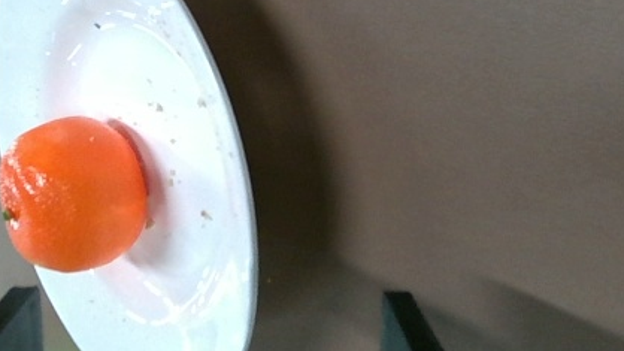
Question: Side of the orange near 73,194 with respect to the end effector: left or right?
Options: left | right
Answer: left

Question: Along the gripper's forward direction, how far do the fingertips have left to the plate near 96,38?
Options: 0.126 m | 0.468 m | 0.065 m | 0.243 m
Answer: 0.126 m

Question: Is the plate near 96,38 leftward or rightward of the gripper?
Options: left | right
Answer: left

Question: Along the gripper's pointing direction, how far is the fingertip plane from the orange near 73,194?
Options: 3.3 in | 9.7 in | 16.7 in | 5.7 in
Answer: 3.3 in

